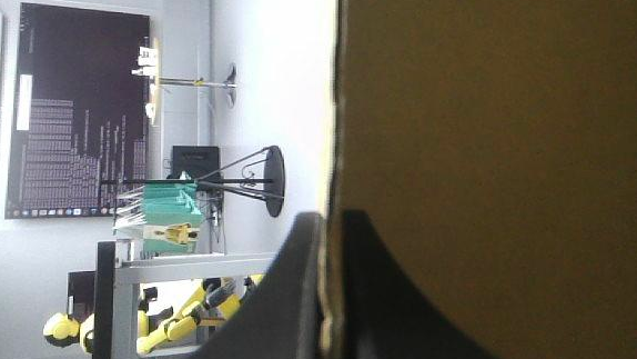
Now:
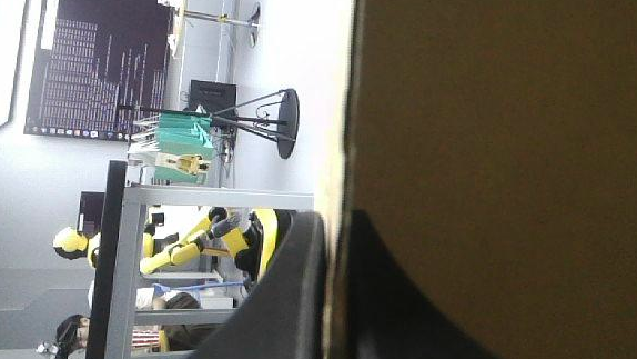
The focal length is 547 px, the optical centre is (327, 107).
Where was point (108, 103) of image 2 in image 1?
[89, 179]
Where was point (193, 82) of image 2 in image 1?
[175, 148]
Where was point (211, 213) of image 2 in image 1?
[205, 283]
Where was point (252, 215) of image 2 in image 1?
[247, 279]
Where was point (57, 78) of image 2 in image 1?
[35, 158]
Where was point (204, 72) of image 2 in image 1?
[185, 137]
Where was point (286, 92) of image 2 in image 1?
[270, 150]
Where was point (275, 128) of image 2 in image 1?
[262, 187]
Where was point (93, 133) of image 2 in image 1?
[77, 211]
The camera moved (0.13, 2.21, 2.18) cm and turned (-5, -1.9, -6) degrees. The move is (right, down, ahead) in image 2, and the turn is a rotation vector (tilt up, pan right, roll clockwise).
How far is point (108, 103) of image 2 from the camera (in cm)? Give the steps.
Match in image 1: (89, 179)
Lens distortion: small
Without the rotation = (89, 179) rotated by (5, 1.9, 6) degrees = (108, 107)
Disparity in y = 107 − 103 = 4 px, too small to triangulate
Depth ≈ 420.8 cm
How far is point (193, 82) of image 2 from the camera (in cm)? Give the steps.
Match in image 1: (175, 148)
Lens distortion: small
Without the rotation = (175, 148) rotated by (5, 1.9, 6) degrees = (194, 85)
Disparity in y = 85 − 82 = 3 px, too small to triangulate
Depth ≈ 452.2 cm
